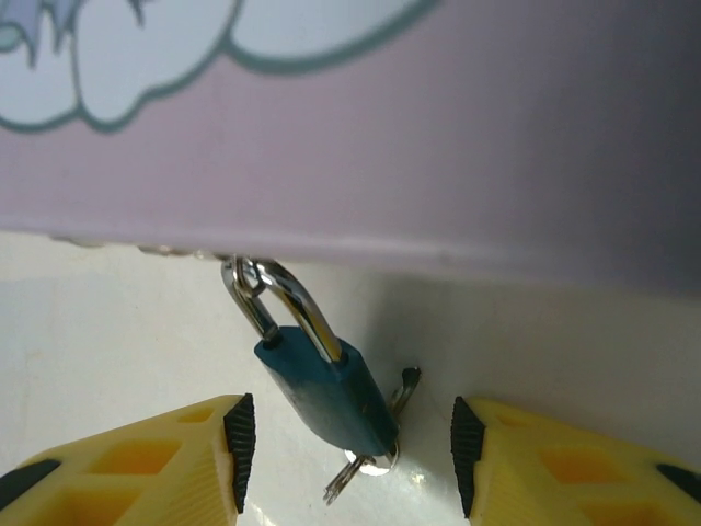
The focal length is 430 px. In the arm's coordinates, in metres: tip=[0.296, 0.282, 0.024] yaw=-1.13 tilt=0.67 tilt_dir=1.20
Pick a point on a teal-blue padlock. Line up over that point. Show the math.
Teal-blue padlock: pixel (322, 375)
Going straight down, the gripper lands at: (354, 417)
Offset right in the image ≈ 0.002 m
Offset up in the image ≈ 0.013 m
Image right, in the arm's axes = (cos(yaw), sin(yaw)) = (cos(-1.13), sin(-1.13)) = (0.427, -0.904)
Image up, in the arm's axes = (-sin(yaw), cos(yaw)) = (0.904, 0.427)
Move = offset right × image right + offset up × image up = 0.002 × (0.427, -0.904) + 0.013 × (0.904, 0.427) = (0.013, 0.004) m
New position = tip + move = (0.296, 0.282) + (0.013, 0.004) = (0.309, 0.286) m
Distance to move = √(0.013² + 0.004²) = 0.014 m
Lined up already (within 0.02 m)? 0.014 < 0.02, so yes
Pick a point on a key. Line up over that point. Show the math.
Key: pixel (410, 375)
Going straight down, the gripper lands at: (354, 417)
Offset right in the image ≈ 0.009 m
Offset up in the image ≈ 0.008 m
Image right, in the arm's axes = (cos(yaw), sin(yaw)) = (cos(-1.13), sin(-1.13)) = (0.427, -0.904)
Image up, in the arm's axes = (-sin(yaw), cos(yaw)) = (0.904, 0.427)
Move = offset right × image right + offset up × image up = 0.009 × (0.427, -0.904) + 0.008 × (0.904, 0.427) = (0.011, -0.005) m
New position = tip + move = (0.296, 0.282) + (0.011, -0.005) = (0.307, 0.277) m
Distance to move = √(0.011² + (-0.005)²) = 0.012 m
Lined up already (within 0.02 m)? 0.012 < 0.02, so yes
